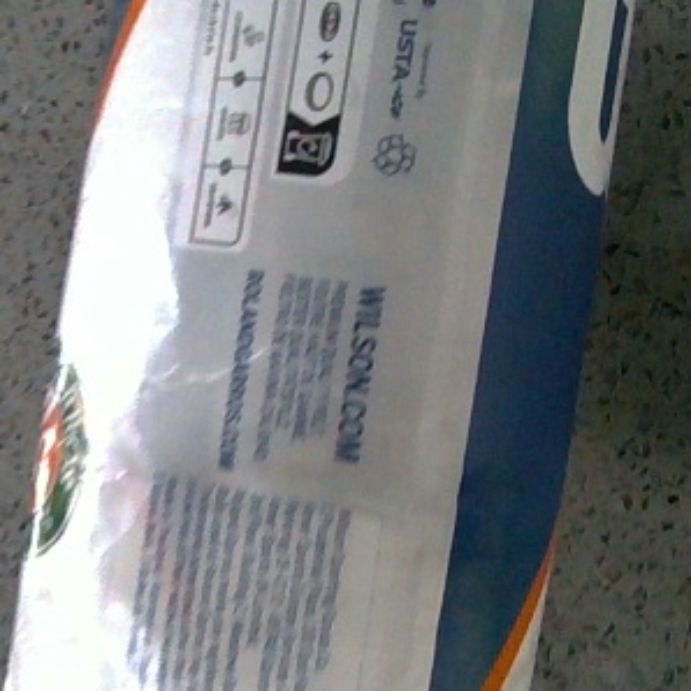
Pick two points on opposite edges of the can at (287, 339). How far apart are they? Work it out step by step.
True size: about 6.4 cm
Edges: (63, 304), (576, 386)
Apparent size = sqrt((576 - 63)^2 + (386 - 304)^2) = 520 px
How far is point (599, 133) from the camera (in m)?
0.108
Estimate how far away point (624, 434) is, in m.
0.156
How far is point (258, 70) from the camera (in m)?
0.100
